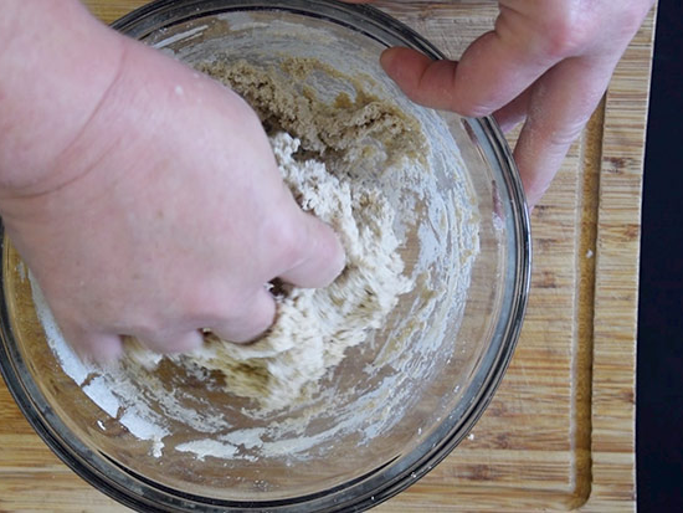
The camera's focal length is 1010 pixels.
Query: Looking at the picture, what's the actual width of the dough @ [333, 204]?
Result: 11.7cm
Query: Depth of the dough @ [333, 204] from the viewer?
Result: 39.2cm
